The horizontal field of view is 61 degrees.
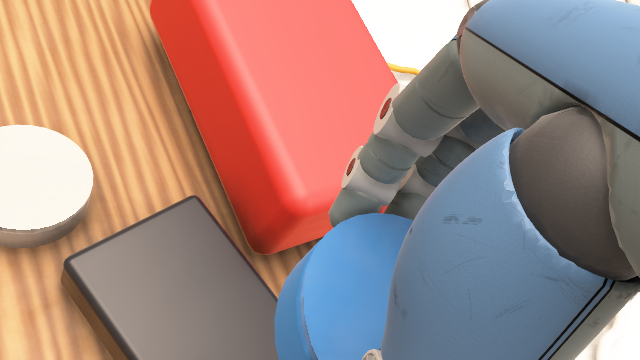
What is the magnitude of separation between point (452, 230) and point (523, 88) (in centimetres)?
4.3

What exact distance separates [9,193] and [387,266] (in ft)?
1.176

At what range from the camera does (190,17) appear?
1.799ft

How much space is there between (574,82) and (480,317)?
5.4 cm

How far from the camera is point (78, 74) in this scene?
0.601 meters

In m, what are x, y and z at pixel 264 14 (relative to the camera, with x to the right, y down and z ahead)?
(-0.057, -0.169, 0.555)

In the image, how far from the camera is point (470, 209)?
11.8cm

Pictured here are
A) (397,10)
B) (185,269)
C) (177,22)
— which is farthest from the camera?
(397,10)

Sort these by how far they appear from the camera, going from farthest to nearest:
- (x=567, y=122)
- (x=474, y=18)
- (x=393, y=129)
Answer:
(x=393, y=129) → (x=474, y=18) → (x=567, y=122)

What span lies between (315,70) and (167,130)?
0.187 metres

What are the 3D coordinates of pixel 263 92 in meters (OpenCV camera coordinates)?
(-0.053, -0.082, 0.507)

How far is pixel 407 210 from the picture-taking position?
296mm

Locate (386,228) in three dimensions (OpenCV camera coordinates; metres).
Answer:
(0.034, 0.025, 0.277)

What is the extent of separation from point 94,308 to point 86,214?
0.381 ft

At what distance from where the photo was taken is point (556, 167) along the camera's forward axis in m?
0.107

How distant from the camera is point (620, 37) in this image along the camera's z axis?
112 mm

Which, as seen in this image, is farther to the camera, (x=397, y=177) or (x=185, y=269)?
(x=185, y=269)

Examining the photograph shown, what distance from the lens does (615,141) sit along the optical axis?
99 millimetres

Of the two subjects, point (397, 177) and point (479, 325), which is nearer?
point (479, 325)

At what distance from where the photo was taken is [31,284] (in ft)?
1.517

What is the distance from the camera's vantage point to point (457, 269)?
0.389ft

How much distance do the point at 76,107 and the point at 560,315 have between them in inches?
22.36

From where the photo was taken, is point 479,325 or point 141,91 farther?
point 141,91
